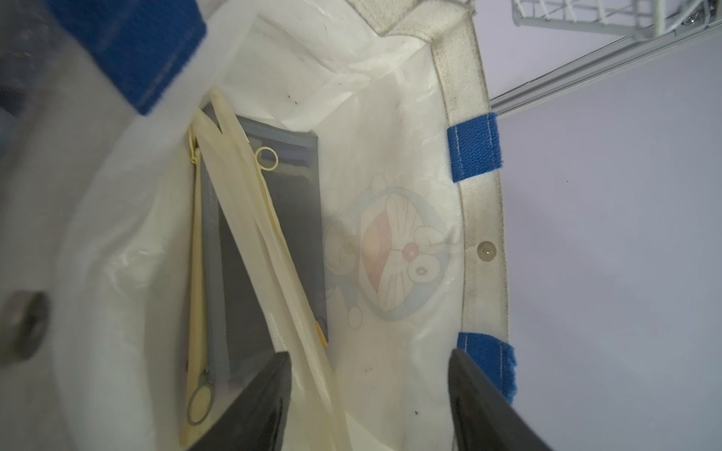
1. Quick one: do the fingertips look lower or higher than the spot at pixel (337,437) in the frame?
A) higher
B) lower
A
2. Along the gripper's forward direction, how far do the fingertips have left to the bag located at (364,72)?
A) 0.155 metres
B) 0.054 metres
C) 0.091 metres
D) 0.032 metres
A
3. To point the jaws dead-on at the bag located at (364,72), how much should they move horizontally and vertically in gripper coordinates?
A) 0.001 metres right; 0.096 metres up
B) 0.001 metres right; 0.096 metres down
A
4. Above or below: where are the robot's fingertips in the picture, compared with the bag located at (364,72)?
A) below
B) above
A
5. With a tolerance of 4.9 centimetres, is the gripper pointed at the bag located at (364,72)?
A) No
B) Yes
A
